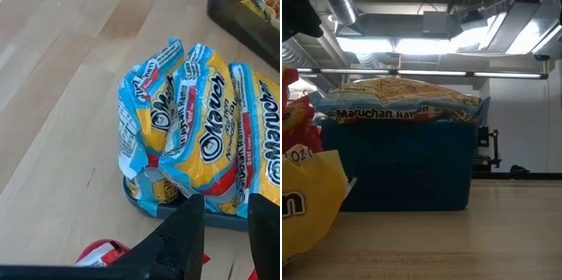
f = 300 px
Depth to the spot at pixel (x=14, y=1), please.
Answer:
460 mm
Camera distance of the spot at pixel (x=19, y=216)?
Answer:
309 mm
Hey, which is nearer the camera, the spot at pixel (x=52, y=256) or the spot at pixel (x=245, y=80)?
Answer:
The spot at pixel (x=245, y=80)
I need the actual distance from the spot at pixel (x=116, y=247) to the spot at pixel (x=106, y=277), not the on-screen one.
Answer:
199 mm
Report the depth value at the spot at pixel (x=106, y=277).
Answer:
36 mm
